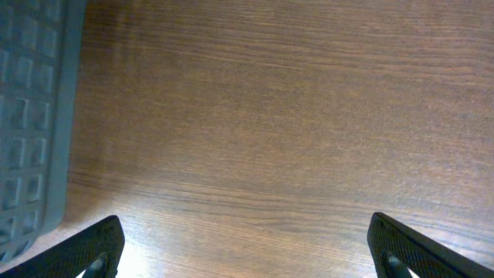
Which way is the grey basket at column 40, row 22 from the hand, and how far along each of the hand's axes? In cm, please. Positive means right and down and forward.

-19.7, -6.8, +19.0

